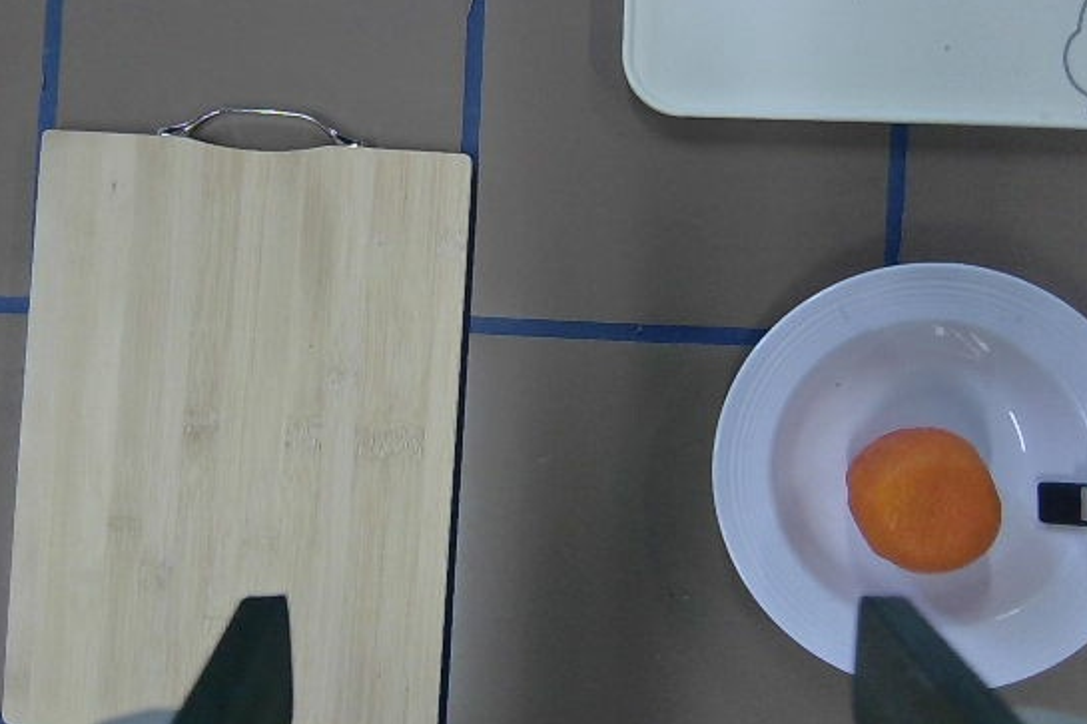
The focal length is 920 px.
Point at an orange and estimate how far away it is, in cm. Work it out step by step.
Pixel: (922, 489)
Edge pixels: (861, 532), (987, 469)
Apparent size = √((987 - 861)² + (532 - 469)²) = 141 px
True size ≈ 6.8 cm
Distance = focal length · true size / apparent size = 920 · 6.8 / 141 = 44.4 cm
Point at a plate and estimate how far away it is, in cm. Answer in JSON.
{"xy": [962, 350], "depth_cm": 50.3}
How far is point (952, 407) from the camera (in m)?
0.512
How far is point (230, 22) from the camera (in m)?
0.529
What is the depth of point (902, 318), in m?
0.495
